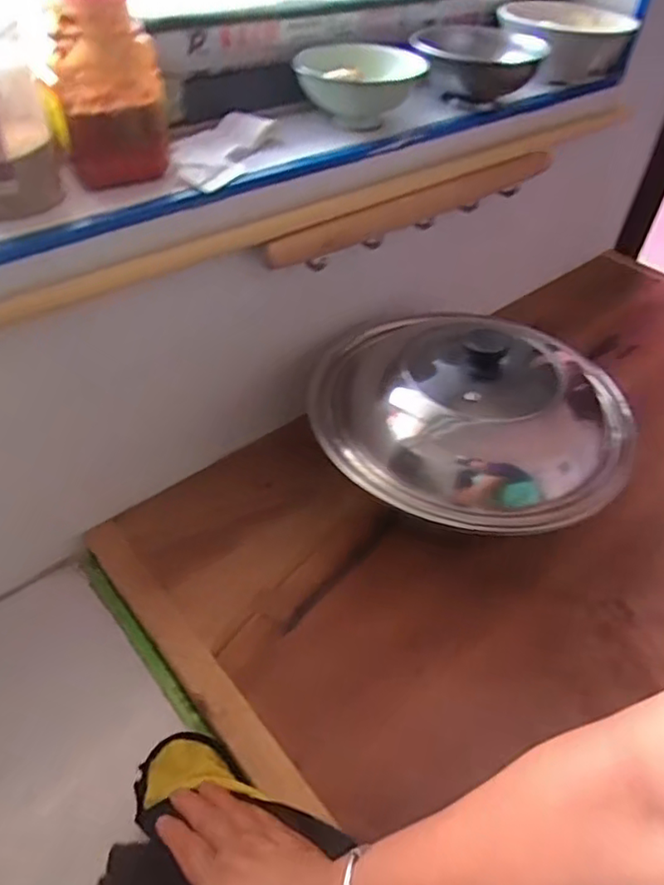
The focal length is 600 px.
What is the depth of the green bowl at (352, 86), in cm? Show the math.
Edge pixels: (293, 69), (429, 69)
Actual size: about 14.0 cm
Size in pixels = 429 - 293 = 136 px
Distance from the camera = focal length * actual size / size in pixels = 600 * 14.0 / 136 = 61.8 cm
